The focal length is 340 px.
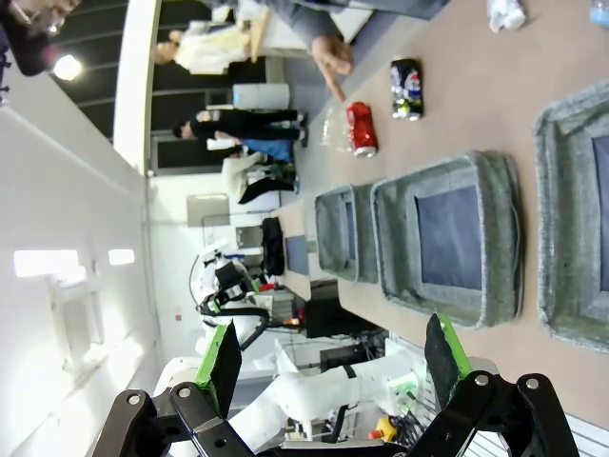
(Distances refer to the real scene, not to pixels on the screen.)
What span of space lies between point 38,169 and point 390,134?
2549 mm

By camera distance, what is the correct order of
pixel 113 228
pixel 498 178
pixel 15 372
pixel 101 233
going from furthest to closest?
pixel 113 228
pixel 101 233
pixel 15 372
pixel 498 178

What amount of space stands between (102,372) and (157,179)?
3.711m

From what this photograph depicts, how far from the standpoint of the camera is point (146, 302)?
4.902m

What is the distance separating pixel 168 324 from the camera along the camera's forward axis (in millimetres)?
5511

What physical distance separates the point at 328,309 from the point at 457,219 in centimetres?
157.5

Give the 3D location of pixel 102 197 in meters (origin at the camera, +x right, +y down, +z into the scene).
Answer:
(-2.280, -0.442, 3.522)

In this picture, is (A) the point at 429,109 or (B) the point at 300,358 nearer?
(A) the point at 429,109

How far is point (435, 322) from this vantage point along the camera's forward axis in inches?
4.99

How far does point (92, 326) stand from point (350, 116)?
122.05 inches

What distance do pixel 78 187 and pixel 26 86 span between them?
129.7cm

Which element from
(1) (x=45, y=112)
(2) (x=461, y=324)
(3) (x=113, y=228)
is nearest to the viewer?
(2) (x=461, y=324)

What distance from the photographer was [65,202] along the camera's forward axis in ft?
8.322

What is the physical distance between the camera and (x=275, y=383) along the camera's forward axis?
3.027 ft

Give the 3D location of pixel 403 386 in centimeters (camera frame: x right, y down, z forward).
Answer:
(28.4, 41.8, 88.7)

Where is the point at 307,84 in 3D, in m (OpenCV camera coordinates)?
(0.071, -1.908, 4.106)

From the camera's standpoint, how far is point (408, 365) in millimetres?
926

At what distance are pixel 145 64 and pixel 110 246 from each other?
356.9 cm

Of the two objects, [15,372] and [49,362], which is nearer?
[15,372]

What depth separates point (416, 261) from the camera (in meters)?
0.632

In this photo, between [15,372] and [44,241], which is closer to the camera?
[15,372]

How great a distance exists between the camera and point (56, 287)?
7.279 ft

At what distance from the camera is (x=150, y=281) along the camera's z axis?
542.2cm
